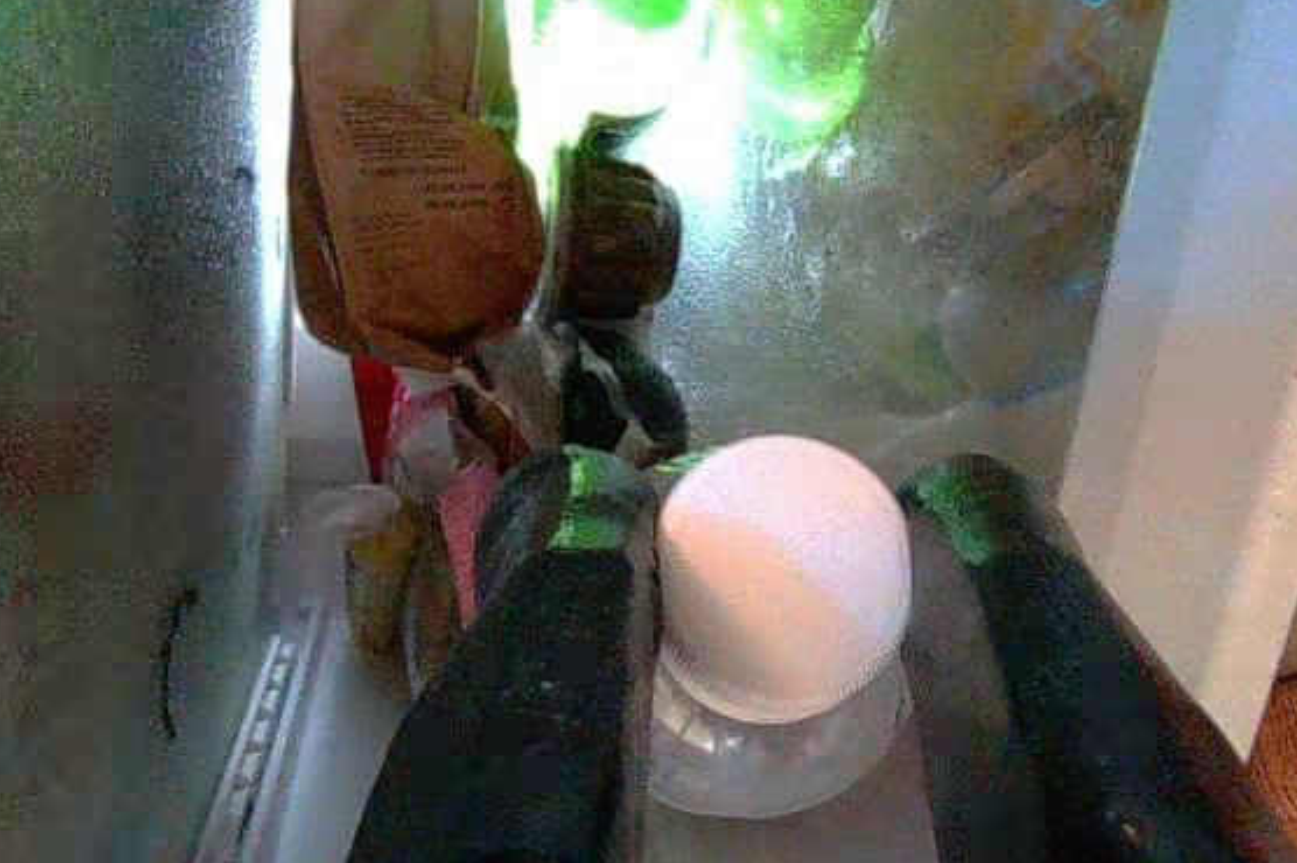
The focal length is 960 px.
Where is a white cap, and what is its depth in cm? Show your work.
Position in the image: (784, 556)
Edges: (779, 436), (791, 718)
Size in the image = sqrt((791 - 779)^2 + (718 - 436)^2) = 282 px
Real size ≈ 2.8 cm
Distance = focal length * real size / size in the image = 960 * 2.8 / 282 = 9.5 cm
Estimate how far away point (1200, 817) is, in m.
0.06
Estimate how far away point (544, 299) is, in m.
0.35
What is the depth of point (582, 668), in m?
0.07
